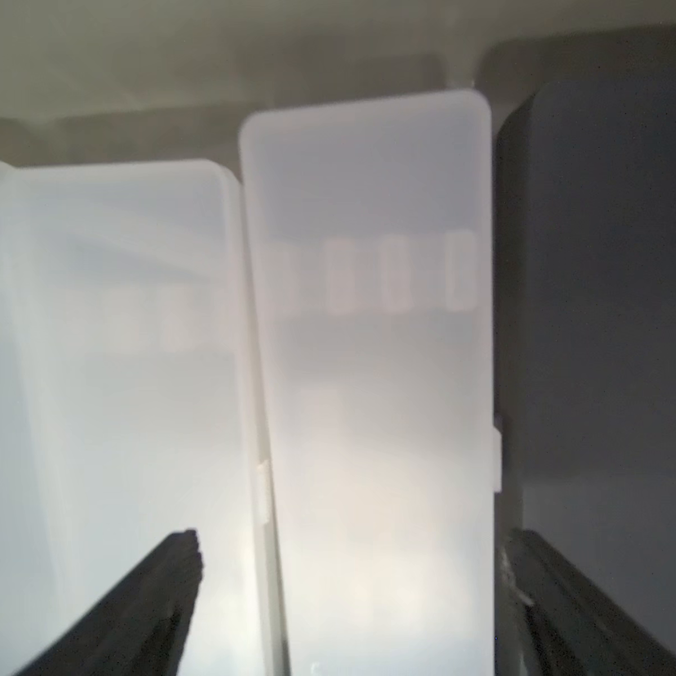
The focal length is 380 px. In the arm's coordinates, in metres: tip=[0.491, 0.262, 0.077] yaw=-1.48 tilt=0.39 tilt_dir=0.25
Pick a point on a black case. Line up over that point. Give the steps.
Black case: at (656, 292)
Where the gripper would land: (340, 478)
Offset right in the image ≈ 0.093 m
Offset up in the image ≈ 0.063 m
Image right, in the arm's axes = (cos(yaw), sin(yaw)) = (cos(-1.48), sin(-1.48)) = (0.091, -0.996)
Image up, in the arm's axes = (-sin(yaw), cos(yaw)) = (0.996, 0.091)
Move = offset right × image right + offset up × image up = 0.093 × (0.091, -0.996) + 0.063 × (0.996, 0.091) = (0.071, -0.087) m
Target = tip + move = (0.491, 0.262) + (0.071, -0.087) = (0.562, 0.175) m
Distance to move = √(0.071² + (-0.087)²) = 0.112 m
Lined up to begin with (within 0.02 m)? 0.112 ≥ 0.02, so no
